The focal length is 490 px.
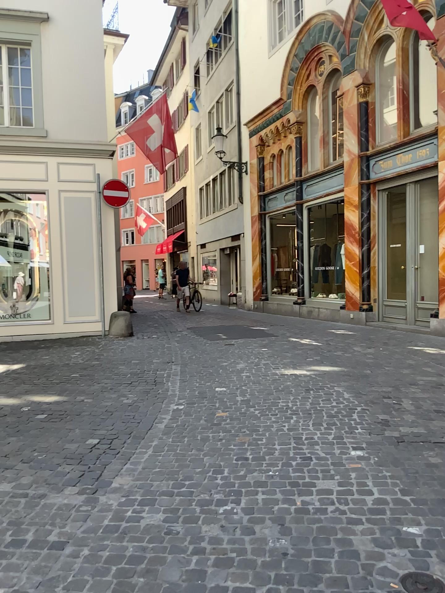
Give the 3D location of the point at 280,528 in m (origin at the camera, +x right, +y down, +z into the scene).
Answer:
(0.29, 1.17, 2.48)

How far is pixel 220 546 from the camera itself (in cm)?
234

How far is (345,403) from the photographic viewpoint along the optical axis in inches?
181

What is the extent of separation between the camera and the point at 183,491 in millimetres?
2947

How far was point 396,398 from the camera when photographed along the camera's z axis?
4672mm

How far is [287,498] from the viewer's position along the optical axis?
2.79 meters

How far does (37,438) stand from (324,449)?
226 cm

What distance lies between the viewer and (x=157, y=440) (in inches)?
153

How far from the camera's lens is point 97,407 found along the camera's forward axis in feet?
15.5

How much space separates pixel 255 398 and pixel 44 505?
245cm

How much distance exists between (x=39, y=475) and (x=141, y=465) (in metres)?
0.66

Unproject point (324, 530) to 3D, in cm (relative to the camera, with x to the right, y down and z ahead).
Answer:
(50, 117, 245)

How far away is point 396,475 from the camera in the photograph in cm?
305

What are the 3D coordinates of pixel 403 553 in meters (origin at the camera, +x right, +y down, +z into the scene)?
(0.82, 1.18, 2.25)

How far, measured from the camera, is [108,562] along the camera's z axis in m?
2.27
